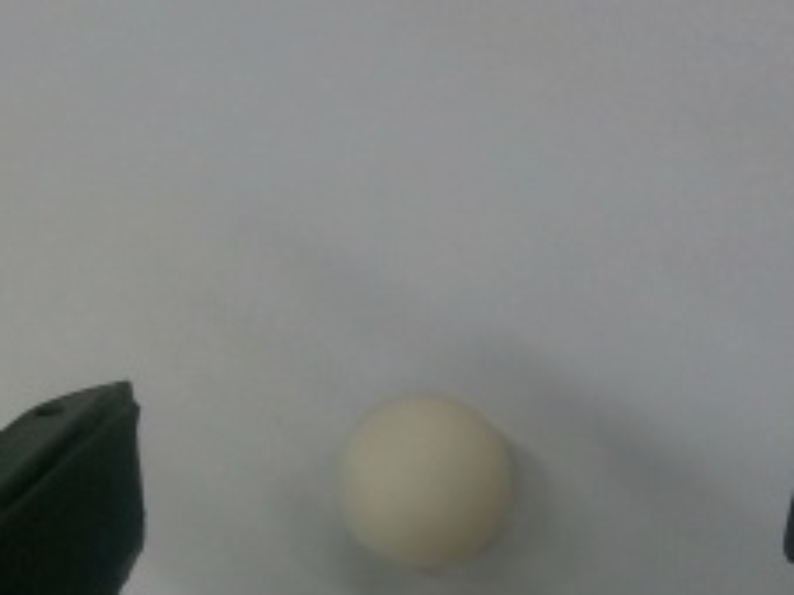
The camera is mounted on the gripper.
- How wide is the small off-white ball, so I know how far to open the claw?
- 1.4 inches
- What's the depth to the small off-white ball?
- 6.3 inches
